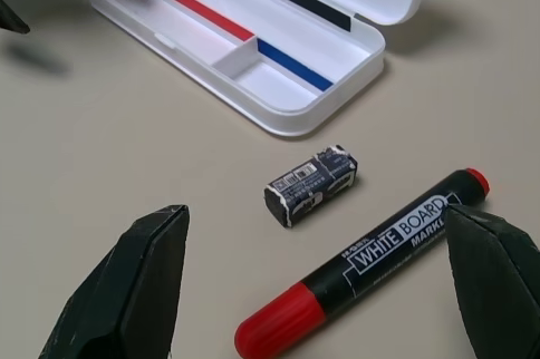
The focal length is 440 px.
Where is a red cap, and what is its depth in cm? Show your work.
Position in the image: (281, 323)
Opposite edges: (240, 354), (315, 298)
Apparent size = sqrt((315 - 240)^2 + (354 - 298)^2) = 94 px
Physical size ≈ 3.3 cm
Depth = focal length * physical size / apparent size = 440 * 3.3 / 94 = 15.4 cm
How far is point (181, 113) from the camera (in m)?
0.233
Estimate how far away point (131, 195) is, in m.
0.205
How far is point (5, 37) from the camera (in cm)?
28.0
